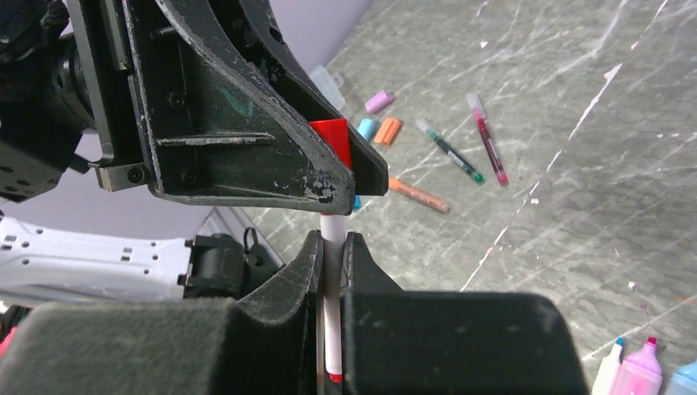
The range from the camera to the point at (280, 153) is 12.3 cm.
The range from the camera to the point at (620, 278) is 30.3 cm.
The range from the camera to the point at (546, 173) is 37.8 cm.
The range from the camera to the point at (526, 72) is 44.6 cm.
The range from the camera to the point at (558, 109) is 40.0 cm.
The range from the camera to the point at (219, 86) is 12.9 cm.
